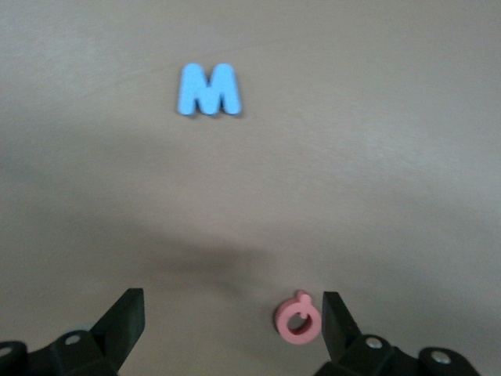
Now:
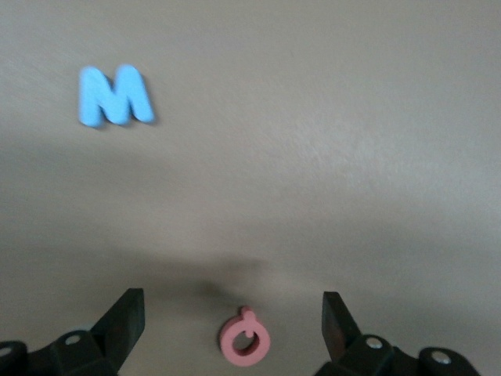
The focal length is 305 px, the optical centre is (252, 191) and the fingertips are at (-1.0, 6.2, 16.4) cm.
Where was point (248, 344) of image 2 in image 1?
[300, 325]
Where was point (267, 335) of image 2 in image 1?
[319, 318]
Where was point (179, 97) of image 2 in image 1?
[264, 94]
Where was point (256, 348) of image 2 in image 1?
[308, 329]
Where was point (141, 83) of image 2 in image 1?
[233, 79]
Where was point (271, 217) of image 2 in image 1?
[332, 210]
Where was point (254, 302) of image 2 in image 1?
[307, 288]
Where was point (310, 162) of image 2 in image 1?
[375, 163]
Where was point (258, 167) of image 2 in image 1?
[327, 163]
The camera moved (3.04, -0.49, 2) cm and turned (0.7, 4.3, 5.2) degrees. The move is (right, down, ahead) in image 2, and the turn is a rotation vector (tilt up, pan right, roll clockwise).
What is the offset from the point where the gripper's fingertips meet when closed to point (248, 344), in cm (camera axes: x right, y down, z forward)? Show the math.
Match in image 1: (300, 325)
Lens distortion: small
Without the rotation = (300, 325) rotated by (-0.7, -4.3, -5.2) degrees = (289, 324)
Shift in x = 289 - 248 = 41 px
Pixels from centre = 289 - 252 = 37 px
Depth = (focal length * move right - pixels from centre * move ahead) / shift = (305 * 3.04 - 37 * 2) / 41 = (927.2 - 74) / 41 = 853.2 / 41 = 20.8 cm
Right of the camera: about -0.3 cm
Down from the camera: about 10.6 cm
From the fingertips = (right, down, depth) - fingertips = (-0.3, 10.6, 20.8) - (-1.0, 6.2, 16.4) = (0.7, 4.4, 4.4) cm
Between the fingers? no
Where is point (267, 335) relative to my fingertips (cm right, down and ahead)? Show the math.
Match in image 1: (319, 318)
Lens distortion: small
Without the rotation = (319, 318) rotated by (-0.7, -4.3, -5.2) degrees = (307, 315)
Shift in x = 307 - 267 = 40 px
Pixels from centre = 307 - 252 = 55 px
Depth = (focal length * move right - pixels from centre * move ahead) / shift = (305 * 3.04 - 55 * 2) / 40 = (927.2 - 110) / 40 = 817.2 / 40 = 20.4 cm
Right of the camera = (x - centre x) * depth / focal length = (267 - 252) * 20.4 / 305 = 1.0 cm
Down from the camera = (y - centre y) * depth / focal length = (335 - 191) * 20.4 / 305 = 9.6 cm
From the fingertips = (right, down, depth) - fingertips = (1.0, 9.6, 20.4) - (-1.0, 6.2, 16.4) = (2.0, 3.4, 4.0) cm
Between the fingers? no
